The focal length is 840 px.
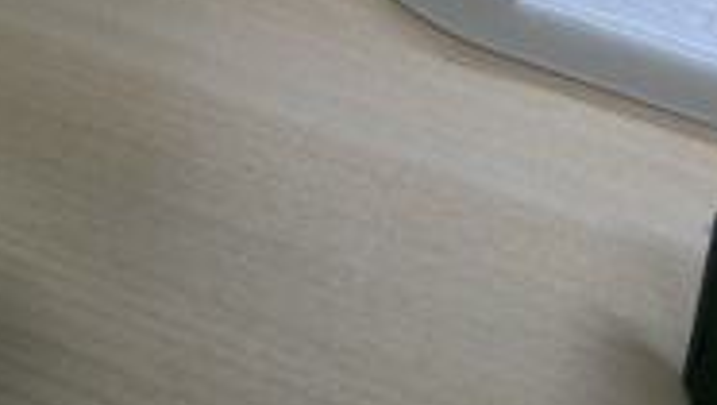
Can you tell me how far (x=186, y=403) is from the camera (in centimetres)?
9.8

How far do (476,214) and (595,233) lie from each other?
0.051ft

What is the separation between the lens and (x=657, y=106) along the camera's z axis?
0.410 ft

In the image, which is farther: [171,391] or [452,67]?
[452,67]

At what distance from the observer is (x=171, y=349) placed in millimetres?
101

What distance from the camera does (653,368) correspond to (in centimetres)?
10.8

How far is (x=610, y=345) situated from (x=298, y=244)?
0.132 feet

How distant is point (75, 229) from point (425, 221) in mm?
46

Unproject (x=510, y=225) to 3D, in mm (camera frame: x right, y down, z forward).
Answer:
(19, 3, 115)

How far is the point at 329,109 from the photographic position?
0.119 metres

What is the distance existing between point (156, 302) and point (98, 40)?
0.139ft

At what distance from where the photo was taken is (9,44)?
117mm

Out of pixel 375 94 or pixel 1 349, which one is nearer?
pixel 1 349

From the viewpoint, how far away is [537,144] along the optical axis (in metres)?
0.121

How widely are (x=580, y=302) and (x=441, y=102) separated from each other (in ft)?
0.109

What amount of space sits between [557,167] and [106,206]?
0.061 metres

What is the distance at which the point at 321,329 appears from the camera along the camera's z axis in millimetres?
105

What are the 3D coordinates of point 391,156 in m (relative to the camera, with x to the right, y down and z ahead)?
(0.004, -0.006, 0.117)

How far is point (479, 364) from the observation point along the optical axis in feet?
0.346

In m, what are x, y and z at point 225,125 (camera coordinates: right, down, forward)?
(-0.019, -0.011, 0.116)
